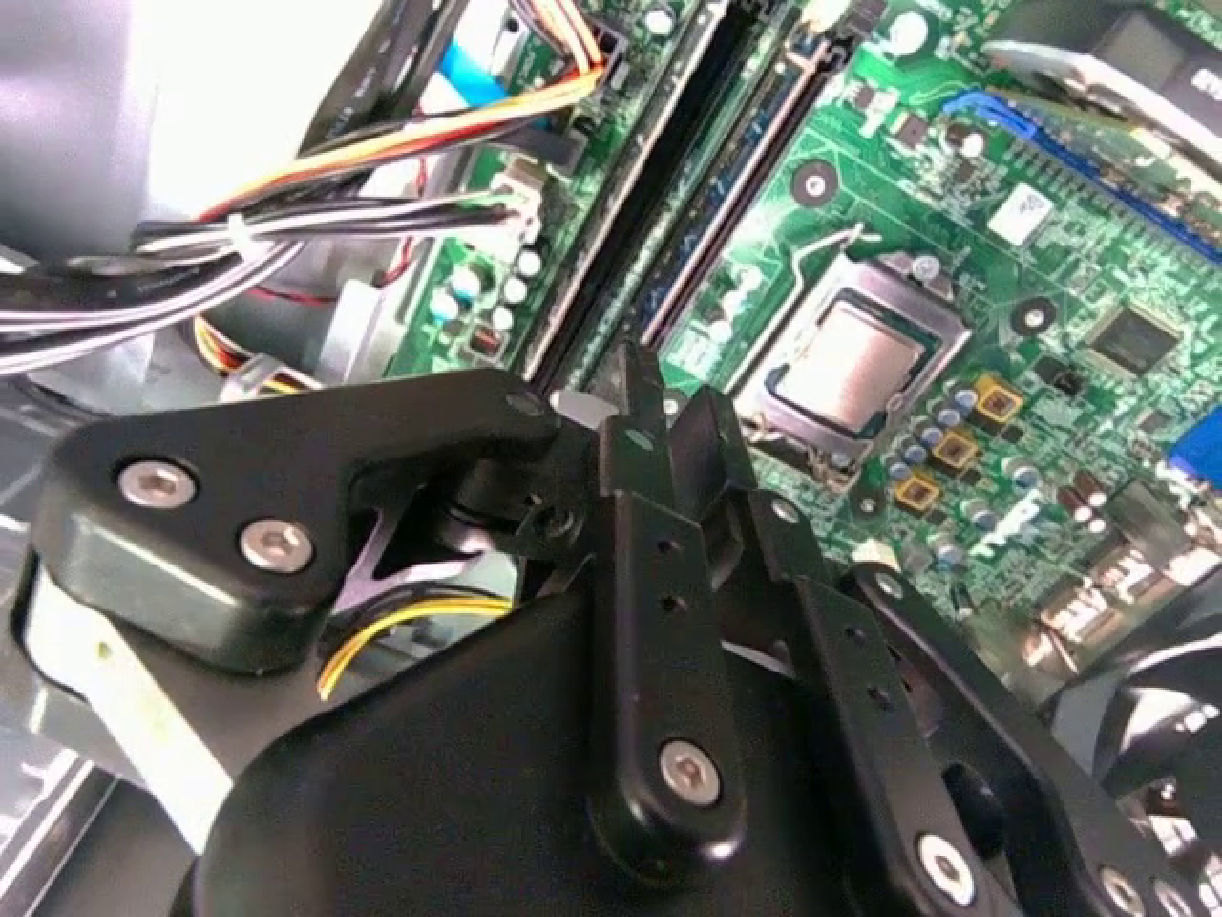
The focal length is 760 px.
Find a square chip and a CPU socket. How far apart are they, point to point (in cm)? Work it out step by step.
Square chip: at (1131, 339), depth ~ 21.2 cm
CPU socket: at (842, 363), depth ~ 21.7 cm
Difference across the image ~ 8.1 cm
Depth difference = 21.7 - 21.2 = 0.5 cm
Total distance = sqrt(difference across the image**2 + depth difference**2) = sqrt(8.1**2 + 0.5**2) = 8.1 cm
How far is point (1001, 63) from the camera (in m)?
0.16
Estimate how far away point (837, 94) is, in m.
0.18
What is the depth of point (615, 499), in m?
0.10
